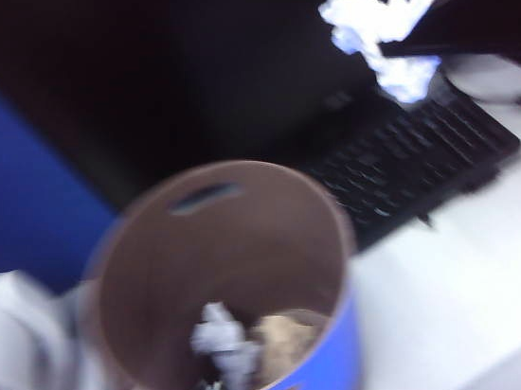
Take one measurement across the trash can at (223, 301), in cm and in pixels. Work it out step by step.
True span ≈ 19.5 cm
Endpoints: (88, 301), (351, 301)
Span in the image = 351 - 88 = 263 px
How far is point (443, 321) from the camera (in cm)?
48.7
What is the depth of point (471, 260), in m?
0.52
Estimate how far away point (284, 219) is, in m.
0.39
